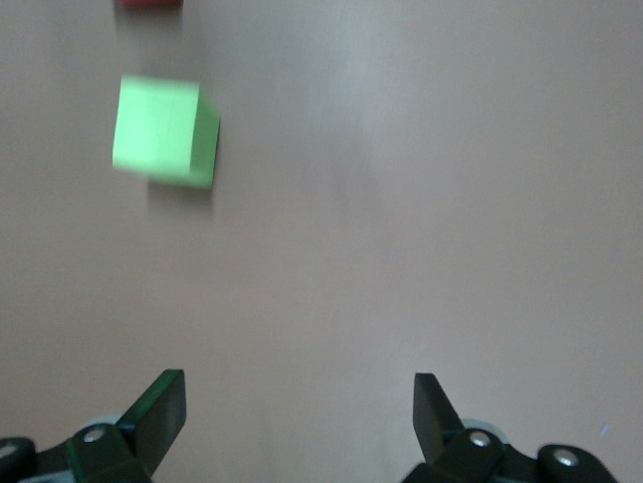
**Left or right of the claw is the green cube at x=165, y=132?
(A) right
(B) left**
(B)

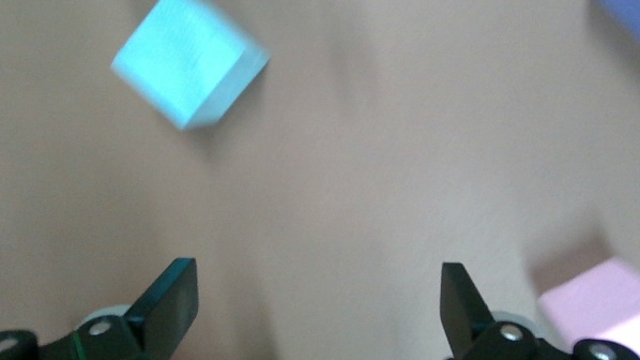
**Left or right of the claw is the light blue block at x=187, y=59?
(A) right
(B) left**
(B)

